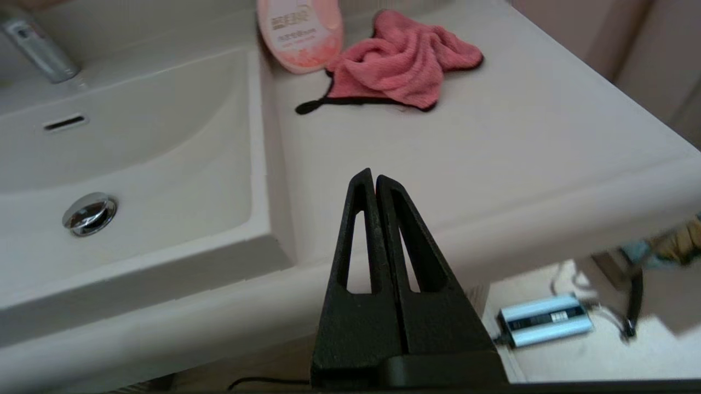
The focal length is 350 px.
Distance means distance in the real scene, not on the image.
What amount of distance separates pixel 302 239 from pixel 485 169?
0.193 m

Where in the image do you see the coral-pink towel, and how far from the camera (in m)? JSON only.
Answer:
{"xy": [403, 59], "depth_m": 0.402}

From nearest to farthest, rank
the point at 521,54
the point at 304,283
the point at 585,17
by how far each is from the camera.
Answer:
the point at 304,283 → the point at 521,54 → the point at 585,17

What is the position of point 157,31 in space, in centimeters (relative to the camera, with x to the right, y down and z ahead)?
(-30.6, -26.3, 54.9)

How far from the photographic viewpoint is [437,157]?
37.0cm

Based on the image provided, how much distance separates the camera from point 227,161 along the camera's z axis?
1.531 ft

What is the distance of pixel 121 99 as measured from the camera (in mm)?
497

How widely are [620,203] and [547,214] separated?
6.2 centimetres

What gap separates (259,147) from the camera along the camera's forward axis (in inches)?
13.66

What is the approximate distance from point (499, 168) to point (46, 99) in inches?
23.82

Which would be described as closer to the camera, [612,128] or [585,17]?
[612,128]

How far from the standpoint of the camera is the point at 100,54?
55.2cm

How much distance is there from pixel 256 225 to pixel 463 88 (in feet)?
0.976

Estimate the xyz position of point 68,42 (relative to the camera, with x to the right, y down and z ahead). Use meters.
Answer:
(-0.432, -0.239, 0.532)

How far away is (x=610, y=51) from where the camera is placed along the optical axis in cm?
74.8

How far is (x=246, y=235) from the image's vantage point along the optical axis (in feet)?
0.933

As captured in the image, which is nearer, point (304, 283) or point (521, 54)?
point (304, 283)

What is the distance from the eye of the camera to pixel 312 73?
1.652ft
